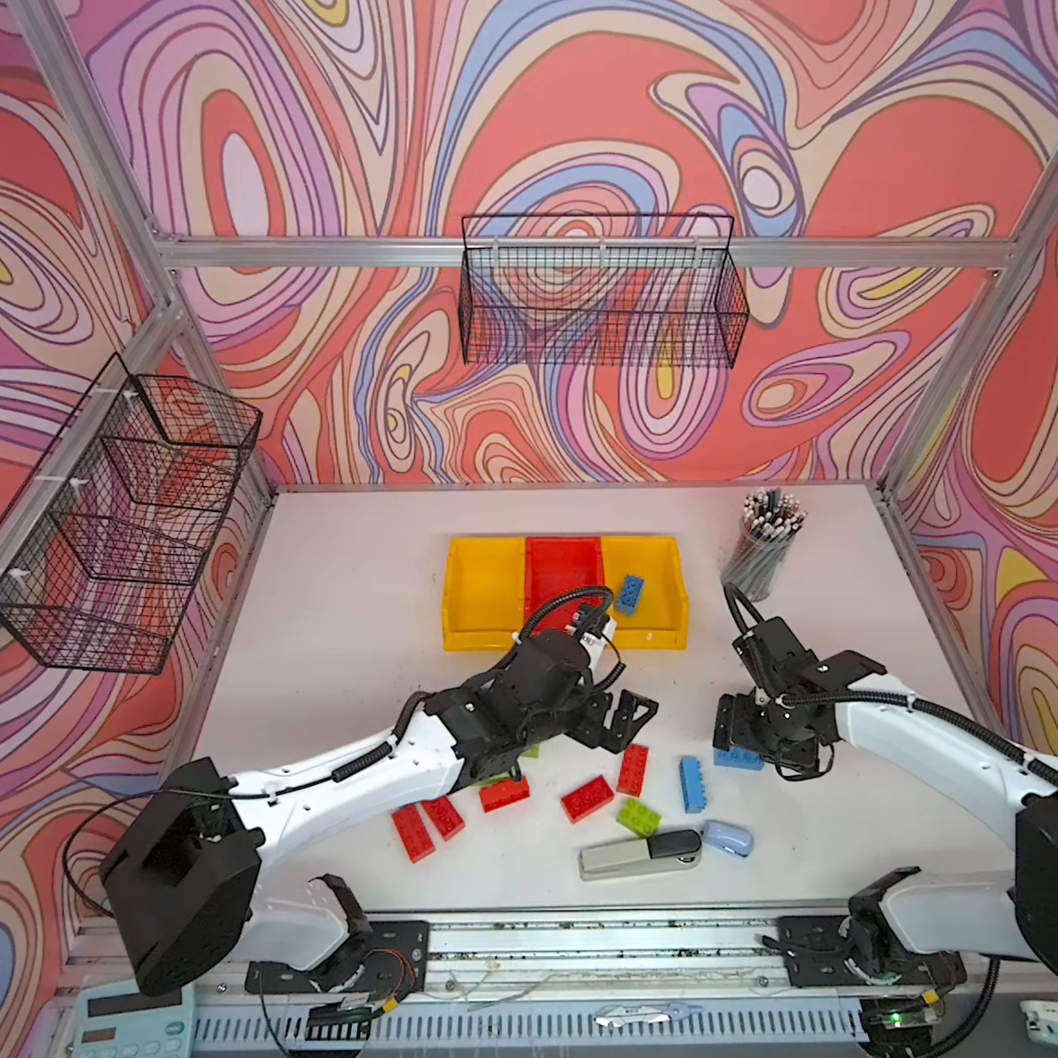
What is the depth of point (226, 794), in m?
0.45
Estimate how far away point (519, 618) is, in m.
0.97
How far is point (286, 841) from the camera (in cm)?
44.7
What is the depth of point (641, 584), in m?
1.08
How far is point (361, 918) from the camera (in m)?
0.69
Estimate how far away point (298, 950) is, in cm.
59.6
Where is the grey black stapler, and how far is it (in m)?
(655, 851), 0.775 m
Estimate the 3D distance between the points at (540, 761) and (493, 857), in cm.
13.4
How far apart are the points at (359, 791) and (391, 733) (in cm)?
6.0
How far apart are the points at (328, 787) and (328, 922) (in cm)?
22.4
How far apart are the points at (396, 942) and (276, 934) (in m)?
0.24
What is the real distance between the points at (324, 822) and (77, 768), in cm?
50.1
